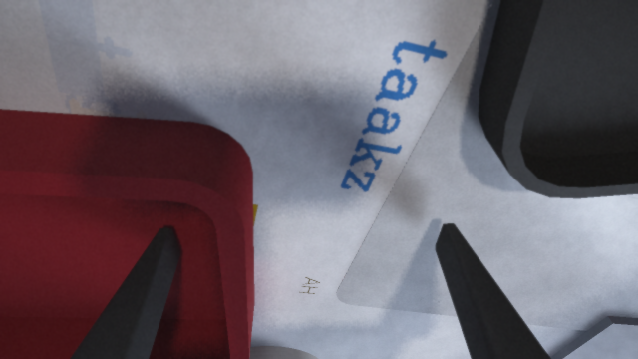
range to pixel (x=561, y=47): 0.090 meters
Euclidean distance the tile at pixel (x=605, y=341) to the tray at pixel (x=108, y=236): 0.241 meters
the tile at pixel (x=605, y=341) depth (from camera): 0.196 meters
